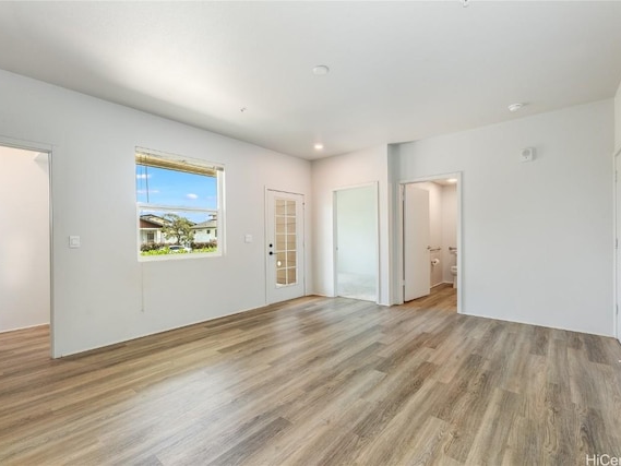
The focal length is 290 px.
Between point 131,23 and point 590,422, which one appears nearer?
point 590,422

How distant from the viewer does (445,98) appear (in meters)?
3.26

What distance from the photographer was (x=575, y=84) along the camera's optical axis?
2.90 meters

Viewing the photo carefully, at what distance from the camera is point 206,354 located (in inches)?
125

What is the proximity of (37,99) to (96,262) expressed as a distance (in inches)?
67.6

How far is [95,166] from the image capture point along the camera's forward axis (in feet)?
11.3

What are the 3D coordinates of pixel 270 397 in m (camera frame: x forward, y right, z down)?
(2.28, -0.30, 1.26)

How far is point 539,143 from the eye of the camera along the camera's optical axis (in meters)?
3.70

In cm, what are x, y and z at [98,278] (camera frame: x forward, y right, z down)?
(345, -236, 52)

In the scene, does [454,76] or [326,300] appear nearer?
[454,76]

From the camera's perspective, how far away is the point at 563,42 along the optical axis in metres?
2.24

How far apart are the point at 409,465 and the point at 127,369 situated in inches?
102

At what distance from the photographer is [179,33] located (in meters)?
2.26

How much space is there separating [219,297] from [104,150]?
2.41 m

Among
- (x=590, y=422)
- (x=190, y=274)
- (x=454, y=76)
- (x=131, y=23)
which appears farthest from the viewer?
(x=190, y=274)

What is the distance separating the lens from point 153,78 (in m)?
2.93

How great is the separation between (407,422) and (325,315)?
2616mm

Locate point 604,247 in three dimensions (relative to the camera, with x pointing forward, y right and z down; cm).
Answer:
(329, 348, 17)

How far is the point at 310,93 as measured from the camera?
10.4ft

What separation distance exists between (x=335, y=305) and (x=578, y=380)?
3343 mm

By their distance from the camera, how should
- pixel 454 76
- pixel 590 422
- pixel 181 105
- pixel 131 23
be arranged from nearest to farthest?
pixel 590 422
pixel 131 23
pixel 454 76
pixel 181 105

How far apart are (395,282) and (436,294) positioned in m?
1.36

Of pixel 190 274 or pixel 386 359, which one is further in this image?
pixel 190 274
